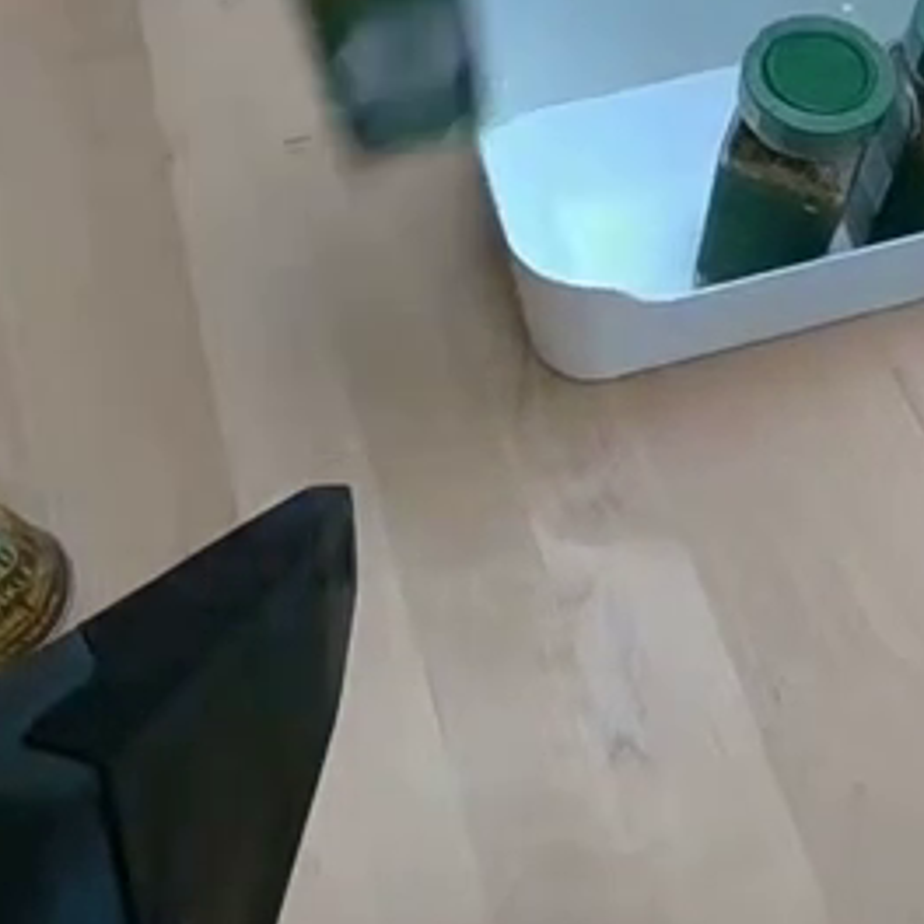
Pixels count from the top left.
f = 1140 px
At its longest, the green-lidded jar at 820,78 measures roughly 3.2 in.
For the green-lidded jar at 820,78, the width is 1.6 in.
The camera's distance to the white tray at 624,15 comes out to 17.0 in.
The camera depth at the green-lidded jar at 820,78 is 13.1 in.
